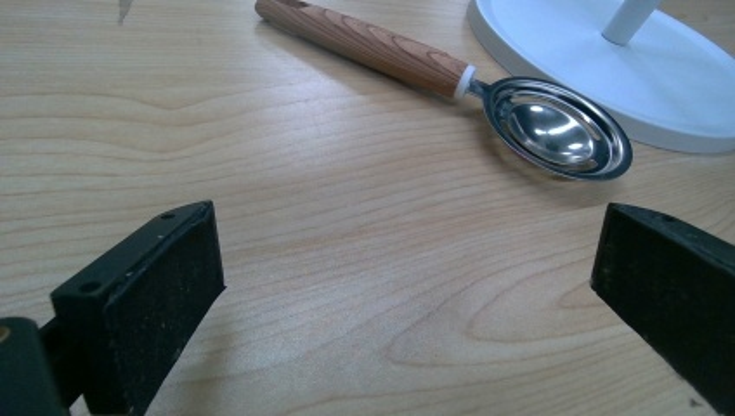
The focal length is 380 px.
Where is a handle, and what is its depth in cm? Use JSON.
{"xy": [416, 65], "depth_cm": 18.2}
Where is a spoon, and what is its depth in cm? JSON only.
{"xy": [555, 127], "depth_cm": 18.0}
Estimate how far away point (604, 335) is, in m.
0.129
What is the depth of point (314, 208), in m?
0.137
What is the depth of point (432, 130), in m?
0.178
